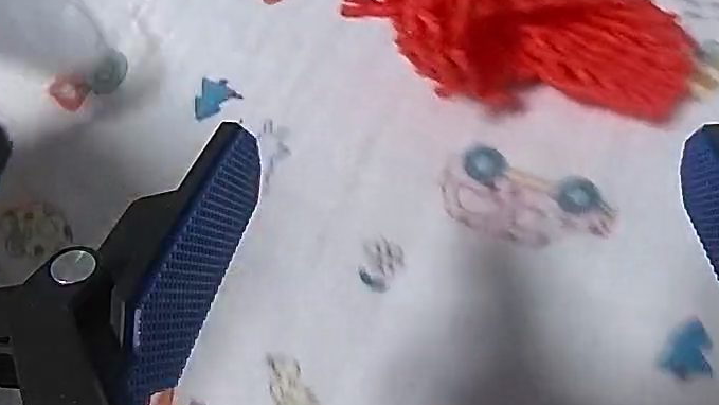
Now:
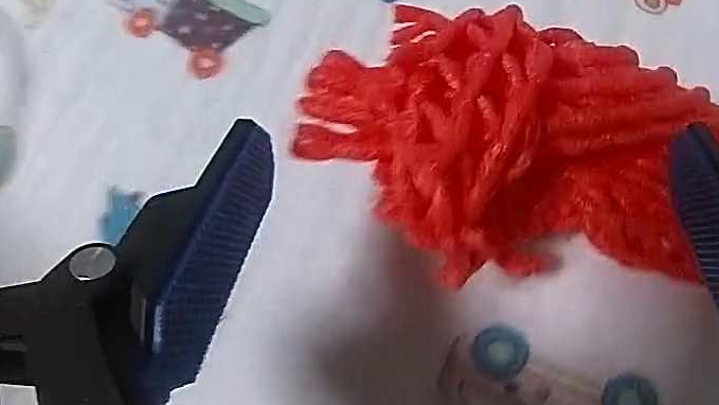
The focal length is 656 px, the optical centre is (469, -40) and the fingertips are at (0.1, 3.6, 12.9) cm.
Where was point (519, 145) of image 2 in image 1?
out of view
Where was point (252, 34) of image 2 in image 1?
out of view
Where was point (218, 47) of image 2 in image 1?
out of view
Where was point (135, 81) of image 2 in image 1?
[220, 10]
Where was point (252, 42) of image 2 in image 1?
out of view
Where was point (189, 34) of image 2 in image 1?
out of view
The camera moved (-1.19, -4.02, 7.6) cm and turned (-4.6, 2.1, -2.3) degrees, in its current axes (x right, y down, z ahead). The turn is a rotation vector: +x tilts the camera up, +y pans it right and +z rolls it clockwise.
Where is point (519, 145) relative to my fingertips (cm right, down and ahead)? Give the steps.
In image 1: out of view, so can't triangulate
Depth by eye ~ 11.8 cm
Right of the camera = (x - centre x) * depth / focal length = (519 - 469) * 11.8 / 656 = 0.9 cm
Down from the camera = (y - centre y) * depth / focal length = (145 - (-40)) * 11.8 / 656 = 3.3 cm
From the fingertips = (right, down, depth) - fingertips = (0.9, 3.3, 11.8) - (0.1, 3.6, 12.9) = (0.8, -0.3, -1.1) cm
Is that point where the fingertips would close? yes
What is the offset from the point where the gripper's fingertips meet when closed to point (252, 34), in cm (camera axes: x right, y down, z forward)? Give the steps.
In image 1: out of view, so can't triangulate
Depth by eye ~ 18.5 cm
Right of the camera ~ -6.4 cm
Down from the camera ~ 2.2 cm
From the fingertips = (right, down, depth) - fingertips = (-6.4, 2.2, 18.5) - (0.1, 3.6, 12.9) = (-6.5, -1.4, 5.6) cm
Is that point where the fingertips would close? no
